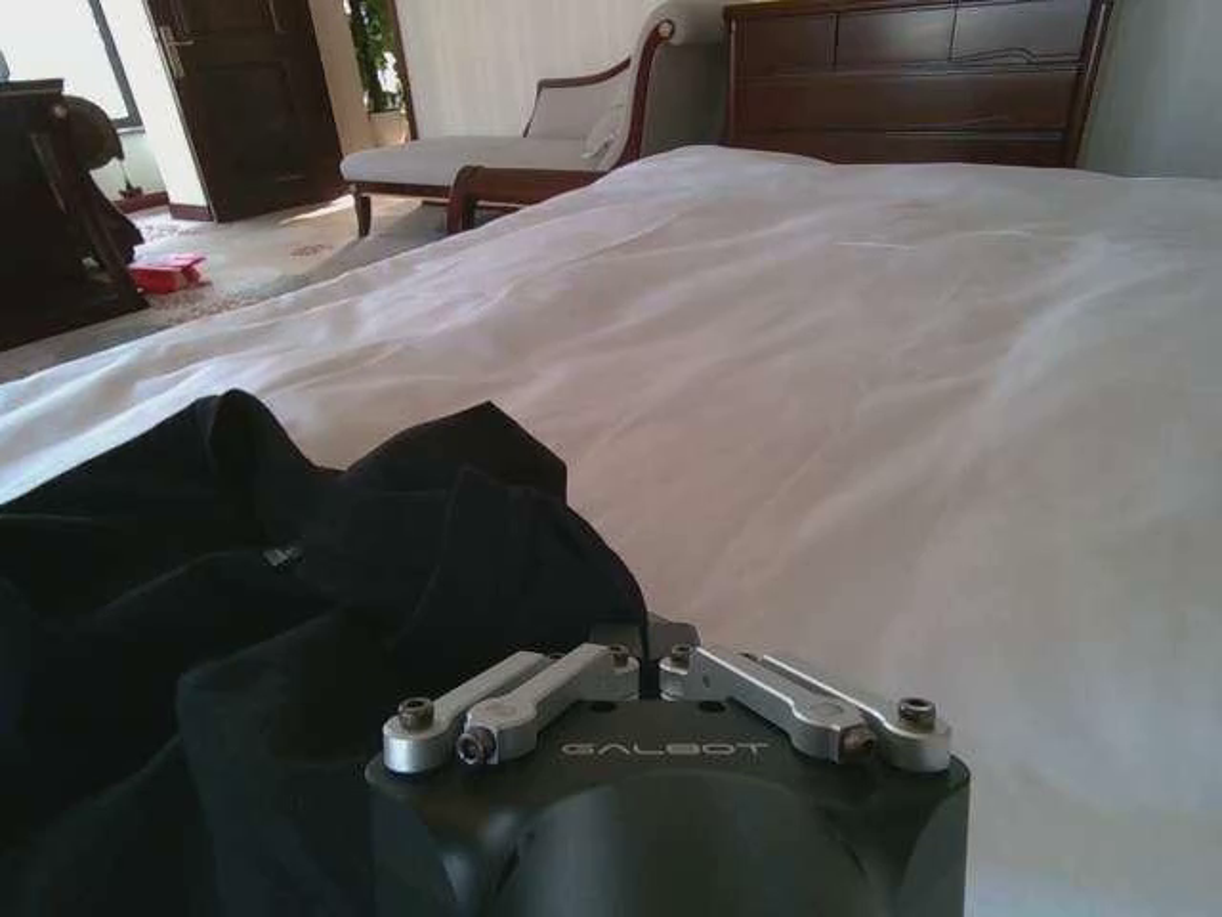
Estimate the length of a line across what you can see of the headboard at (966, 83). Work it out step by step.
Physical size ≈ 107.8 cm
Endpoints: (732, 83), (1093, 83)
Size in pixels = 1093 - 732 = 361 px
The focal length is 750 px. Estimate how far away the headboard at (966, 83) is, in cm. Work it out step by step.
Depth = focal length * physical size / size in pixels = 750 * 107.8 / 361 = 224.0 cm
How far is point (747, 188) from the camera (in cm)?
95.6
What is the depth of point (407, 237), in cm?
355.7
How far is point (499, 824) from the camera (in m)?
0.107
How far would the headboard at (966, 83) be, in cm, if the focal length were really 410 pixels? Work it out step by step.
Depth = focal length * physical size / size in pixels = 410 * 107.8 / 361 = 122.4 cm
